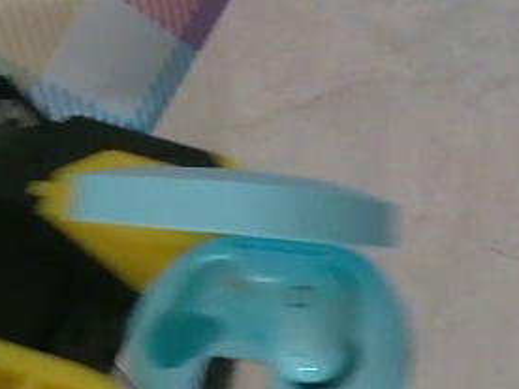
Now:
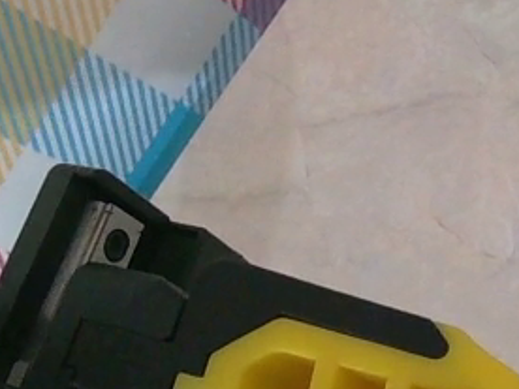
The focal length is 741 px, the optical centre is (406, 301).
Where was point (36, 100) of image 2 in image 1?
out of view
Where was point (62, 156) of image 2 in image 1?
hidden
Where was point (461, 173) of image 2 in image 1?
[374, 149]
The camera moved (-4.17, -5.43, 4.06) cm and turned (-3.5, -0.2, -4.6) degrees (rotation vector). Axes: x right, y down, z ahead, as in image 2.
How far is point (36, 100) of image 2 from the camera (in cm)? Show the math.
In image 1: out of view, so can't triangulate
Depth by eye ≈ 53.5 cm
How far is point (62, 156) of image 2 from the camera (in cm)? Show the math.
In image 1: hidden, so can't triangulate
Depth by eye ≈ 57.3 cm
